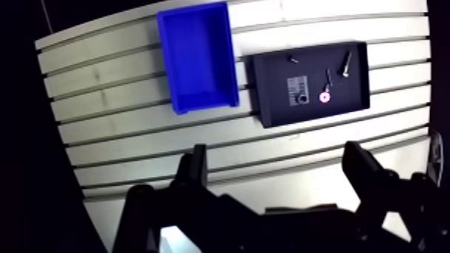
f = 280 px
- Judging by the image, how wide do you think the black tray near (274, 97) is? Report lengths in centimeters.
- 13.1 centimeters
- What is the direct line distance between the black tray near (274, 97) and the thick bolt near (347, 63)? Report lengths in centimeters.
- 15.0 centimeters
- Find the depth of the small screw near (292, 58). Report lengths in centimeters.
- 46.9 centimeters
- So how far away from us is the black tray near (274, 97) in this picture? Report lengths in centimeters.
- 49.4 centimeters
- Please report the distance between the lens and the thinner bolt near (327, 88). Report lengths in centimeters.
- 48.9 centimeters
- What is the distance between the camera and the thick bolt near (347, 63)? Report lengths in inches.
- 18.6 inches
